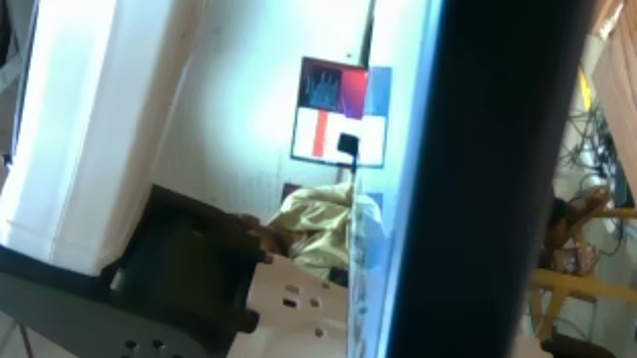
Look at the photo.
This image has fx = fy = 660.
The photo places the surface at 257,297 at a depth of 36 cm.
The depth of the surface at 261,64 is 371 cm.
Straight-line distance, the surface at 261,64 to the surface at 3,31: 135 cm.
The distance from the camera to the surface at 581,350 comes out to 41 cm.
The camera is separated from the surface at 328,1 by 358 cm.
